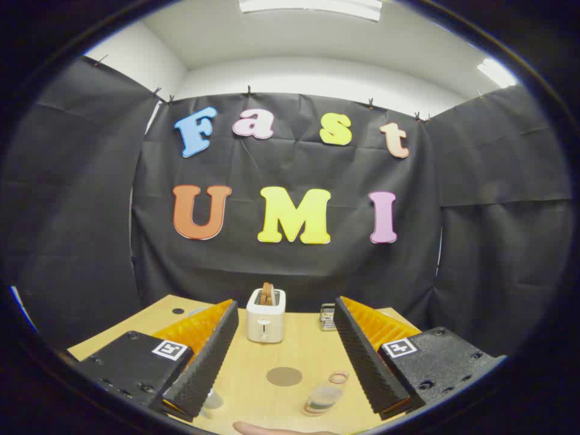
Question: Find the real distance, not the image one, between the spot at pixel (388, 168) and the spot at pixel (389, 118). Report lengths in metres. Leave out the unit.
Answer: 0.471

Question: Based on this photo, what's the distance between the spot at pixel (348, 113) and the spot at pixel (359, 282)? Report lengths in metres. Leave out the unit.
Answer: 1.121

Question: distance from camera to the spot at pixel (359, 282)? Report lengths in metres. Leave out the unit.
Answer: 0.900

